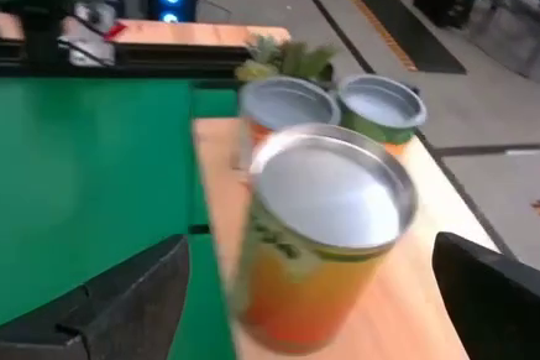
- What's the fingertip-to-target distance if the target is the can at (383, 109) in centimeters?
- Approx. 21.0 centimetres
